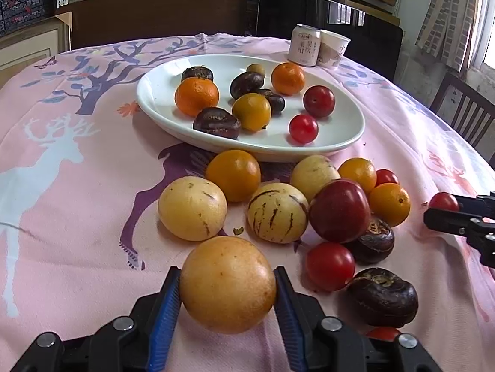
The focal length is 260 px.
Q: With the least rotation, the arm should get the red tomato at (331, 264) off the edge of the image. Should the camera yaw left or right?
A: left
Q: If the red tomato at (331, 264) drifted to the left in the image and the yellow-tan round fruit at (226, 276) didn't move, would the two get closer horizontally?
A: yes
Q: If the two objects switched spots, which would shift right in the camera's view, the yellow-tan round fruit at (226, 276) or the dark fruit at (383, 299)?
A: the yellow-tan round fruit
